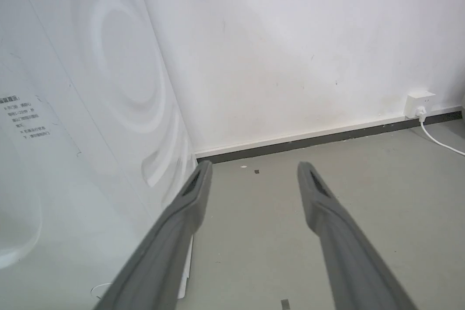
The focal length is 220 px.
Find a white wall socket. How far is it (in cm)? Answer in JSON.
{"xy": [419, 99], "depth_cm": 79.2}
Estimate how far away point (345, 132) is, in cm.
85.7
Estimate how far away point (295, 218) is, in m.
0.623
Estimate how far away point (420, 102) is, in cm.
79.9
